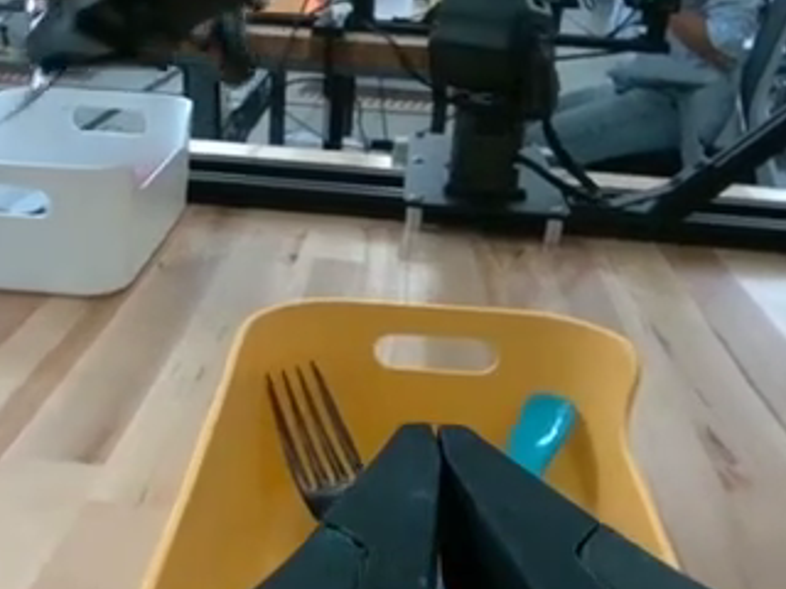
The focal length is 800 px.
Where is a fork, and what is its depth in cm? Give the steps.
Pixel: (322, 460)
Opposite edges: (283, 452), (344, 426)
Span in pixels = √((344 - 283)² + (452 - 426)²) = 66 px
True span ≈ 2.5 cm
Distance from the camera = focal length · true span / span in pixels = 800 · 2.5 / 66 = 30.3 cm
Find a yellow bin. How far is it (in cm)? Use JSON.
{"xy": [241, 523], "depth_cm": 26.0}
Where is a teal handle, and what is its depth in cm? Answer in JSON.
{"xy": [546, 418], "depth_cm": 31.3}
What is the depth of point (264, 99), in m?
2.50
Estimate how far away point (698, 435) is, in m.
0.39
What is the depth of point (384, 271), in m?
0.54
